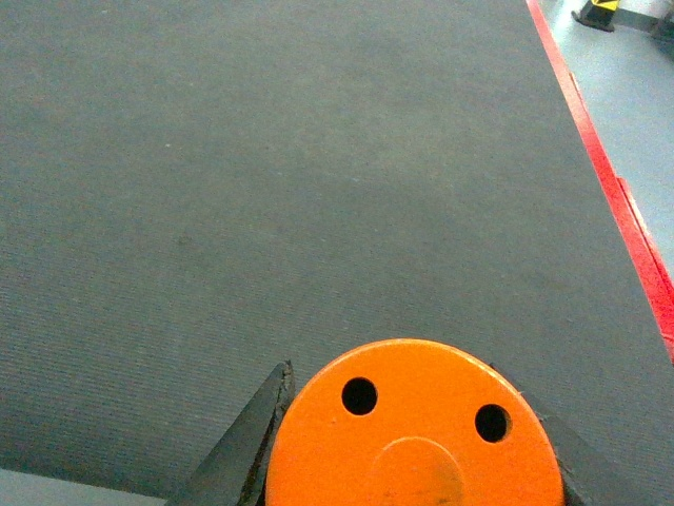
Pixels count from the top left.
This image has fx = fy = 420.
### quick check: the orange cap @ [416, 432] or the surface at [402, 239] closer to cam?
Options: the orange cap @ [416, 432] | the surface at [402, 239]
the orange cap @ [416, 432]

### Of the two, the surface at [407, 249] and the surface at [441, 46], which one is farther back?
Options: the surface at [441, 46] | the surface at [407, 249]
the surface at [441, 46]

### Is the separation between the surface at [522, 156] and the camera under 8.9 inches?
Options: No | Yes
No

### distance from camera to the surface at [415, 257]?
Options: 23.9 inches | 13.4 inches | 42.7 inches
13.4 inches

